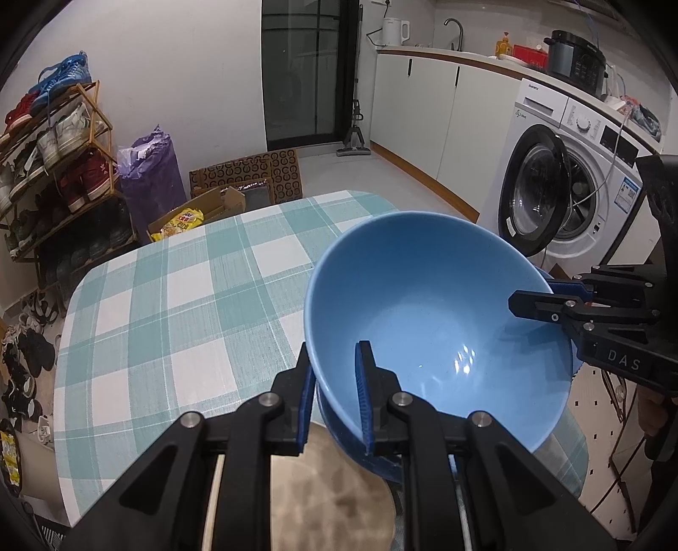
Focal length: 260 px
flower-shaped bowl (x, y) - Not found
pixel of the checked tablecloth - (191, 297)
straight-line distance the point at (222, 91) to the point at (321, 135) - 108.5 centimetres
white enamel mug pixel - White enamel mug not found
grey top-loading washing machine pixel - Grey top-loading washing machine not visible
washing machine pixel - (551, 191)
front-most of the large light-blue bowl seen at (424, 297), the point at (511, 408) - The point at (511, 408)
